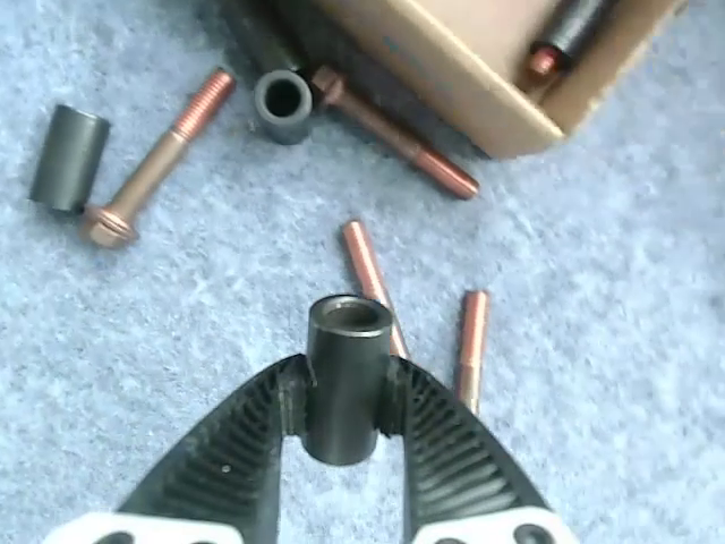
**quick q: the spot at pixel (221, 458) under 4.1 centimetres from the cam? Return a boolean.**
false

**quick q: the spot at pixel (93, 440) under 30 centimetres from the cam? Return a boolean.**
true

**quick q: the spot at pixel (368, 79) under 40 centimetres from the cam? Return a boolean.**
true

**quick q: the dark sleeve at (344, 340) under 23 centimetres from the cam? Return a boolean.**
true

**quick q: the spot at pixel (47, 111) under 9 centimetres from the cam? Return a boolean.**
false

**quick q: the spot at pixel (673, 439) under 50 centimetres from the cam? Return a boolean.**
true

